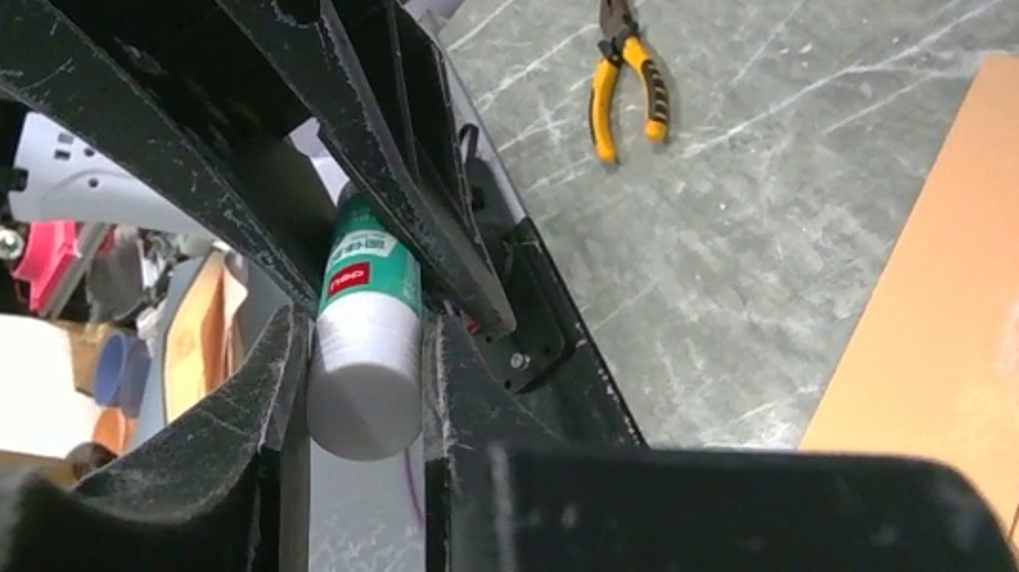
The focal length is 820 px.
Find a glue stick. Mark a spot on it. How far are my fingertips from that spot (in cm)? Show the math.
Where the fingertips would meet: at (382, 327), depth ≈ 14.9 cm
Glue stick: at (362, 406), depth ≈ 9.6 cm
Ahead = object depth − fingertip depth = 9.6 − 14.9 = -5.3 cm
Right of the fingertips ≈ 0.0 cm
Down from the fingertips ≈ 0.3 cm
Total distance = √(ahead² + right² + down²) = √((-5.3)² + 0.0² + 0.3²) = 5.3 cm
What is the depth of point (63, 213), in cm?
48.1
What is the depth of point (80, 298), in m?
1.51
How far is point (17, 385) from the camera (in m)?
2.95
